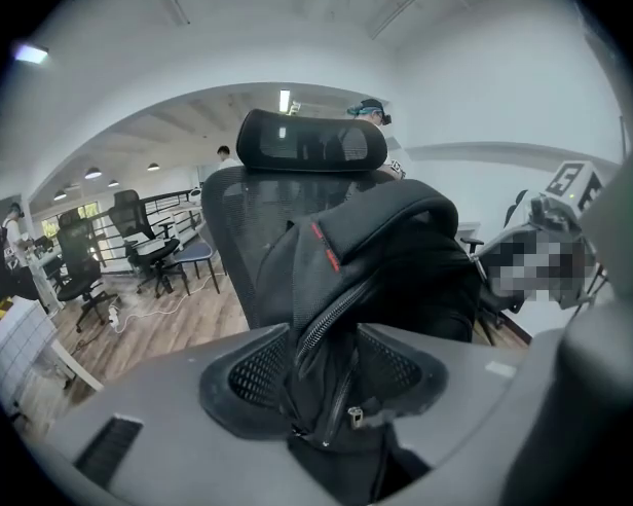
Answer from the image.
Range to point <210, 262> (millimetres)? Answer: 1240mm
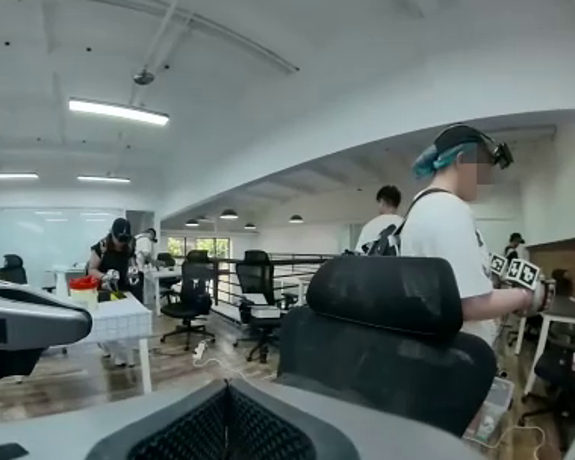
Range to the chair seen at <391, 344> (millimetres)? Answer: 483mm
